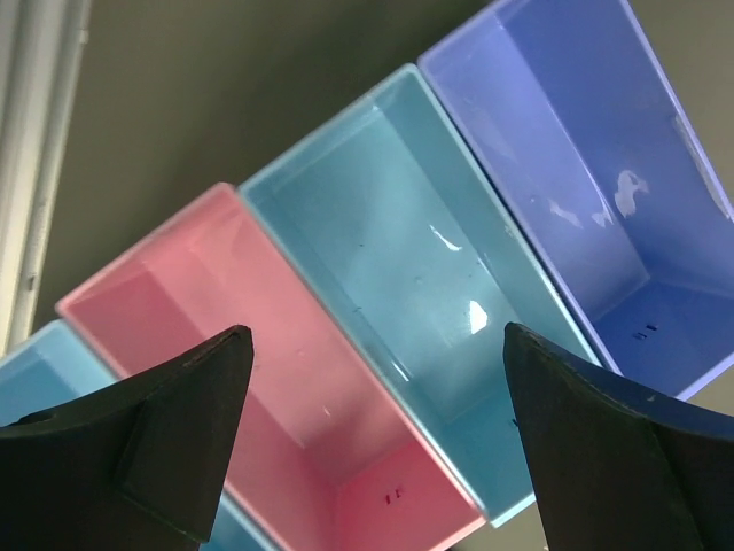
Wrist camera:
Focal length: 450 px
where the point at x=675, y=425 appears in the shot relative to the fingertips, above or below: below
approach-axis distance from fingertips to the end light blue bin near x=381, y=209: 8.7 cm
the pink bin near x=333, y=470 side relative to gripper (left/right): left
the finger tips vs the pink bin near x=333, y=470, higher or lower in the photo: higher
